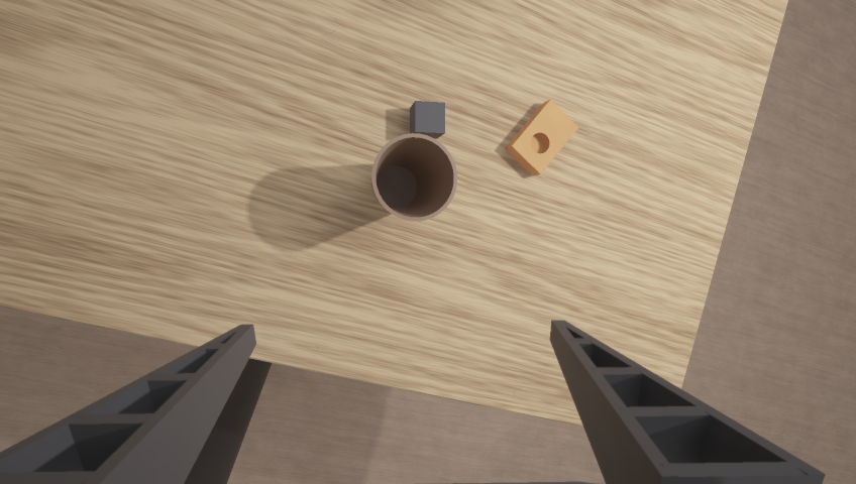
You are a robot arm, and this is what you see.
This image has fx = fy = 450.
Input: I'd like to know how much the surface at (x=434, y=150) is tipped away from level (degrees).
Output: 84
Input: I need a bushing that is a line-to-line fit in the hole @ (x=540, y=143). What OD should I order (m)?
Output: 0.021
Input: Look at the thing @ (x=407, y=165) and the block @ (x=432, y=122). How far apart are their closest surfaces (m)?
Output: 0.025
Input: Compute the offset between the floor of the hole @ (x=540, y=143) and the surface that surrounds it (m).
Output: 0.011
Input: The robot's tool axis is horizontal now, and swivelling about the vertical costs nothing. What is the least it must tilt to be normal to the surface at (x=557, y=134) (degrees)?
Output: 90
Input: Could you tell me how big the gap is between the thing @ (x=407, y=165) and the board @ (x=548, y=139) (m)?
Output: 0.097
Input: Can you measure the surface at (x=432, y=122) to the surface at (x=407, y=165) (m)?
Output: 0.047
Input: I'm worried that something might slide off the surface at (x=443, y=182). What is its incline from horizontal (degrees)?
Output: 84
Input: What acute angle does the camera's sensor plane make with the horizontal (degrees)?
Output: 13
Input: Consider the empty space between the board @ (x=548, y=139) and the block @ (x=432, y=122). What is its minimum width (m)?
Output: 0.073
